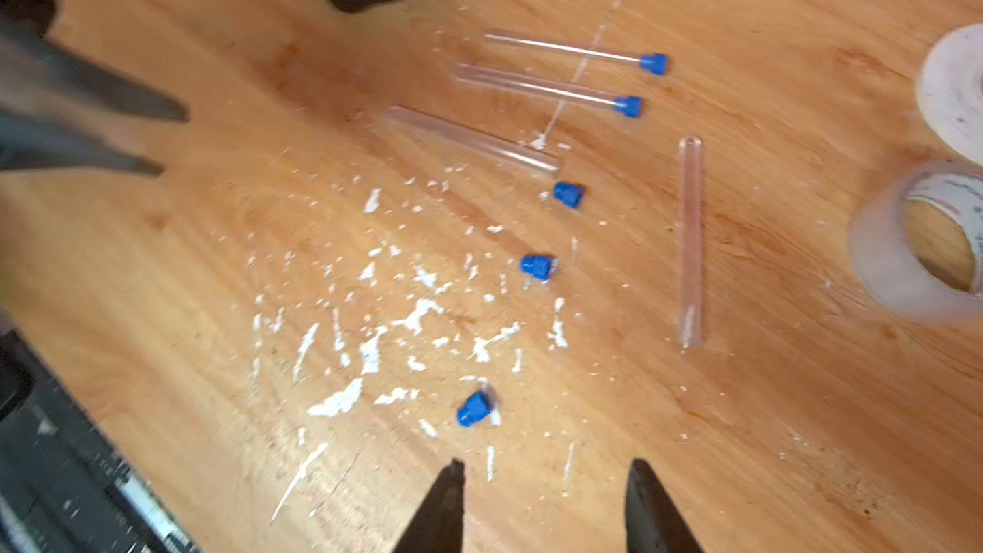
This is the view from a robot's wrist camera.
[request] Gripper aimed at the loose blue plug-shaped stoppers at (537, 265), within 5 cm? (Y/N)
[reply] N
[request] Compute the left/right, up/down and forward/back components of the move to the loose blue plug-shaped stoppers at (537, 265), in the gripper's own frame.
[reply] left: 0.8 cm, down: 8.3 cm and forward: 22.1 cm
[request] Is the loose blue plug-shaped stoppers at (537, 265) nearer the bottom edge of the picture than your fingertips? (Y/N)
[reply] N
